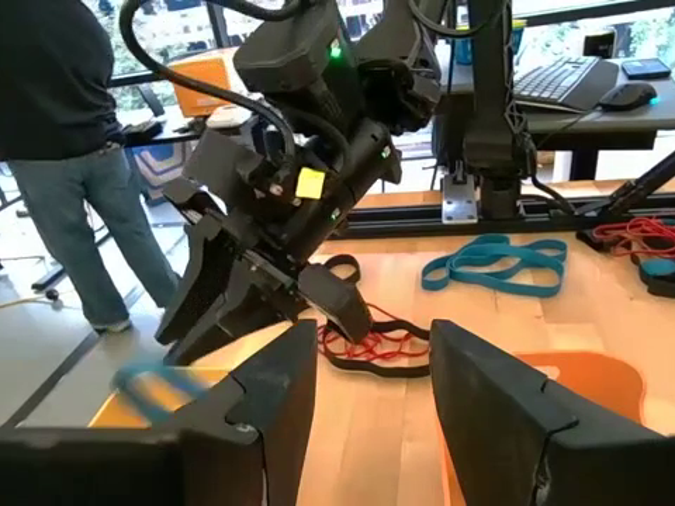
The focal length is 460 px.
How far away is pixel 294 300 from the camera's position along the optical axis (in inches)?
11.44

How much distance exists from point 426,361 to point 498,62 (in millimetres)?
352

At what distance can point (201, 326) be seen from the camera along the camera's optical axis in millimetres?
286

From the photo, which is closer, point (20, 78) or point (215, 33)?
point (20, 78)

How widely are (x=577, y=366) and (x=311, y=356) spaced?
315 mm

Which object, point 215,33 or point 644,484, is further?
point 215,33

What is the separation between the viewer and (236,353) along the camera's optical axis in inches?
20.04

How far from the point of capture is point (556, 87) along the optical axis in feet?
3.101

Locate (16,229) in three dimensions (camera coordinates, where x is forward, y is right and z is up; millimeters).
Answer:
(3367, -2405, 174)

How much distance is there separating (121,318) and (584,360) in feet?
6.741

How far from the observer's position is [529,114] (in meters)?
0.904

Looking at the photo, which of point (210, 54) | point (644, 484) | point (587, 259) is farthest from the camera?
point (210, 54)

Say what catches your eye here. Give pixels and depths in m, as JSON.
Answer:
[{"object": "person", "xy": [37, 127], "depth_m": 1.448}]

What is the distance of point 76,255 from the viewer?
5.704 ft

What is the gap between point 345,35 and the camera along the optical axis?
27.5 cm

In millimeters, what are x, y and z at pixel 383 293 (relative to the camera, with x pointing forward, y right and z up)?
(571, 57, -50)

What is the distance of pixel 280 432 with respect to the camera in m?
0.066

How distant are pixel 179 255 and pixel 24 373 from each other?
0.996 metres
